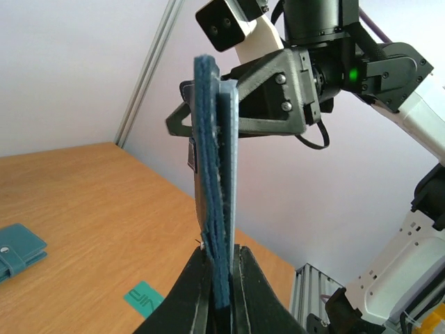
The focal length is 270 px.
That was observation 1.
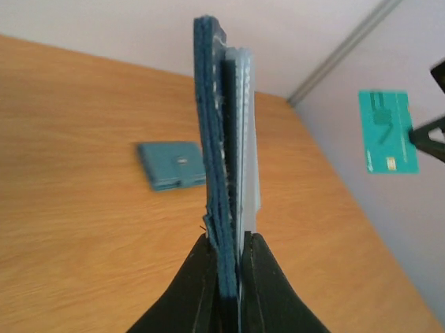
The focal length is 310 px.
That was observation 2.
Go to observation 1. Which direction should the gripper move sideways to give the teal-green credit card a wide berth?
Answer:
Right.
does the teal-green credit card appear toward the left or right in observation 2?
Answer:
Right.
